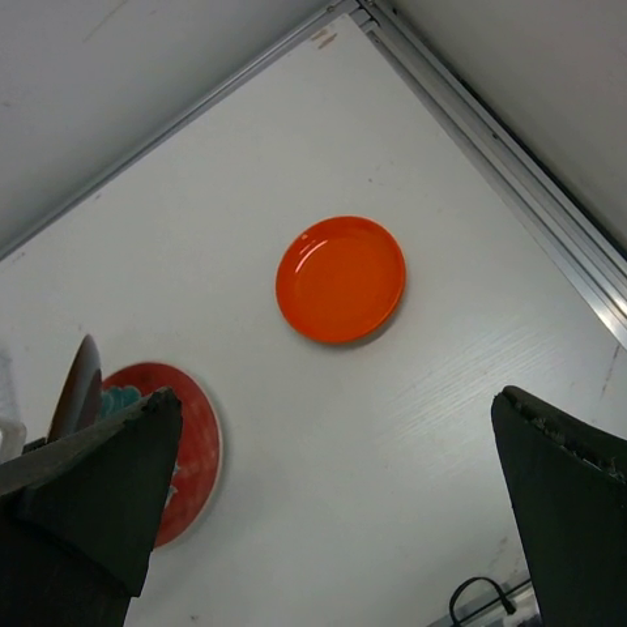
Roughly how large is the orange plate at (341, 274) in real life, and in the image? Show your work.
Physical size ≈ 15.0 cm
Edge pixels: (311, 338), (370, 220)
Size in the image = √((370 − 311)² + (338 − 220)²) = 132 px
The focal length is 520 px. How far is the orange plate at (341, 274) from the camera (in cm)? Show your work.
Depth = focal length × physical size ÷ size in the image = 520 × 15.0 ÷ 132 = 59.1 cm
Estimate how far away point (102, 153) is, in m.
0.769
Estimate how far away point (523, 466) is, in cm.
12.3
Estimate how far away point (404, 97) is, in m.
0.644
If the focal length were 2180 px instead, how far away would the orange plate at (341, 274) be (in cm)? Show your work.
Depth = focal length × physical size ÷ size in the image = 2180 × 15.0 ÷ 132 = 247.7 cm
